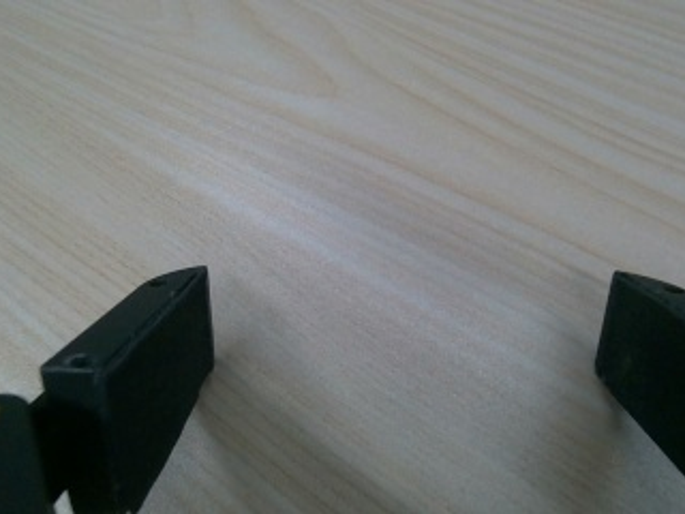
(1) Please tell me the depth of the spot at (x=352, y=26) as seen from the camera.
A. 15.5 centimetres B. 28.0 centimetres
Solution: A
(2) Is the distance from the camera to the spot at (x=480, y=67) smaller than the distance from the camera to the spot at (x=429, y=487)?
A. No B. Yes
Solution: A
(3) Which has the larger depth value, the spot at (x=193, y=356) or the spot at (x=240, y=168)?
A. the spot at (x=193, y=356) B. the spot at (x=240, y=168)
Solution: B
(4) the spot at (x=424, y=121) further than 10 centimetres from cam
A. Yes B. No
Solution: A
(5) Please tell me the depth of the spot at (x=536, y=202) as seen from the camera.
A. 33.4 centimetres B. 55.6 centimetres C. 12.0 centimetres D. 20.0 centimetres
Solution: C
